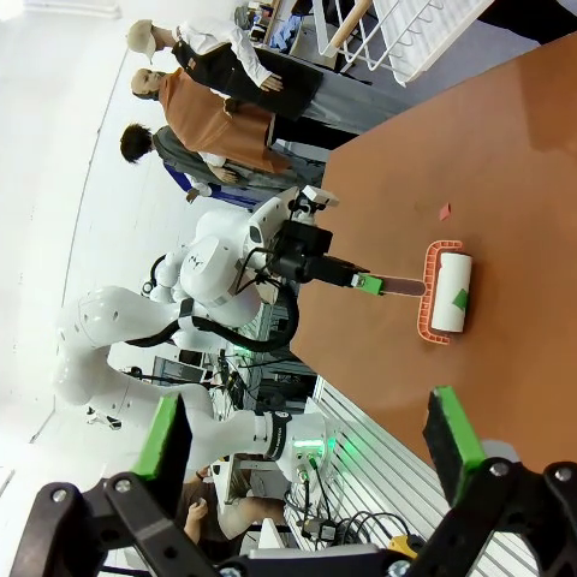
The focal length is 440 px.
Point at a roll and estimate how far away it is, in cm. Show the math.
Pixel: (451, 293)
Edge pixels: (445, 331), (456, 254)
Size in the image = sqrt((456 - 445)^2 + (331 - 254)^2) = 78 px
Actual size: about 10.4 cm
Depth = focal length * actual size / size in the image = 440 * 10.4 / 78 = 58.7 cm
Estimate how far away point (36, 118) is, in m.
2.96
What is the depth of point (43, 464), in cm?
296.1
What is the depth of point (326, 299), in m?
1.18
